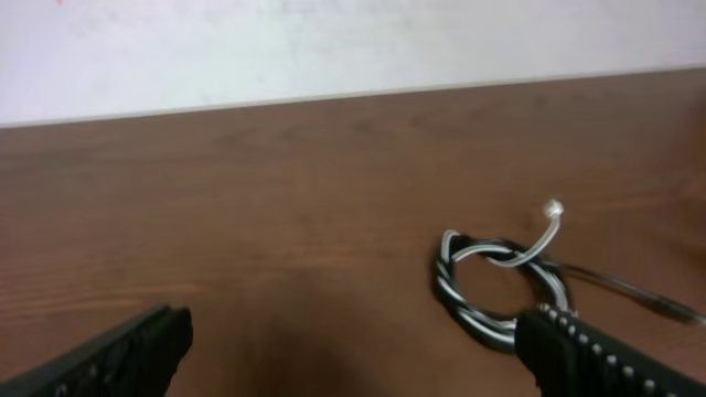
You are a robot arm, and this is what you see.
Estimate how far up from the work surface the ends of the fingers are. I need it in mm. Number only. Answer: 205
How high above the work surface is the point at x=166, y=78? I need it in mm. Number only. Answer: 55
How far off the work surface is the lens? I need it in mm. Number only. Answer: 295
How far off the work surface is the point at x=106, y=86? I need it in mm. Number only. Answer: 49
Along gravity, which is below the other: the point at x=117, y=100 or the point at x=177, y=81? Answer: point at x=117, y=100
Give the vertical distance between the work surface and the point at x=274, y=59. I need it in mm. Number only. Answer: 72
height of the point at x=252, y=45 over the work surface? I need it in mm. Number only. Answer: 94
